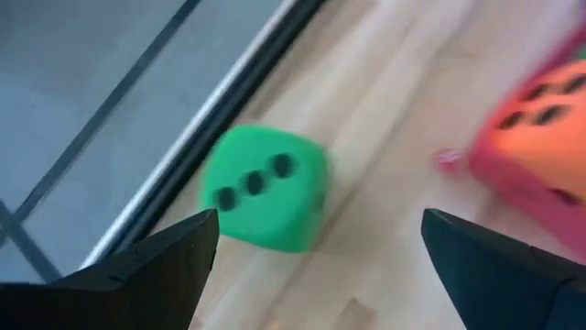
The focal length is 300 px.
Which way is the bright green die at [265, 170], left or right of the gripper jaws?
left
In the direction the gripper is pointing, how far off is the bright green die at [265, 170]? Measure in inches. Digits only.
3.4
